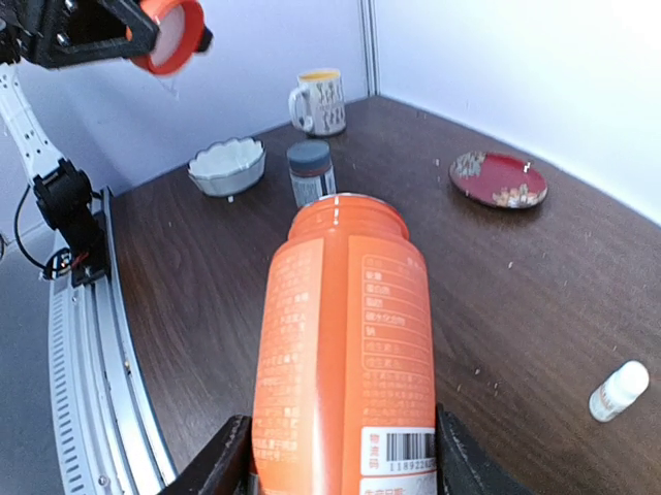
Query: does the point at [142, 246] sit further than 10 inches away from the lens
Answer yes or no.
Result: yes
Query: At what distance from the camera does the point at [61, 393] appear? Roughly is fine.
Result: 11 inches or so.
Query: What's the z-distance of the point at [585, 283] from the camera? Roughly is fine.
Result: I'd say 14 inches.
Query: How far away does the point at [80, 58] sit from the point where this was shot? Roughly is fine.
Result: The point at [80, 58] sits about 5 inches away.
